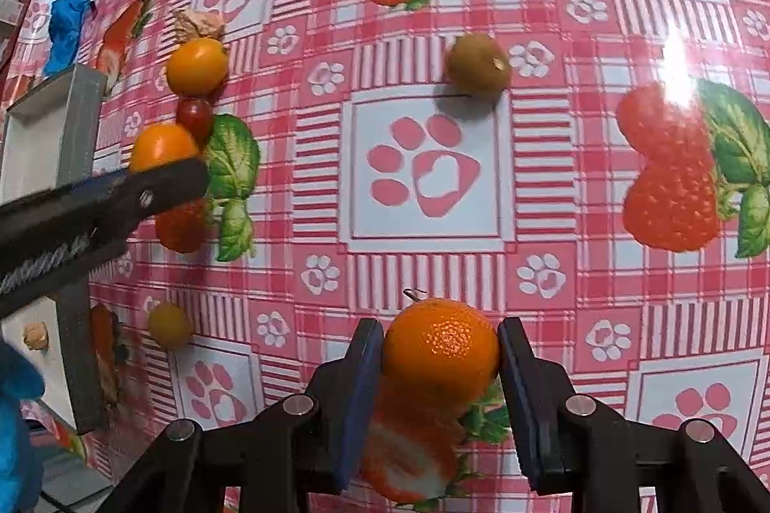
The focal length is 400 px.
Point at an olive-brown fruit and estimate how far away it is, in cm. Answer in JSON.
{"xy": [477, 64], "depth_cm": 14.4}
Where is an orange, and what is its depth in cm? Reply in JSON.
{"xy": [195, 67], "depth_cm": 16.9}
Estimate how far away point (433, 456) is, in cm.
16.2
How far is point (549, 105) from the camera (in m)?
0.160
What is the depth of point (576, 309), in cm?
15.6
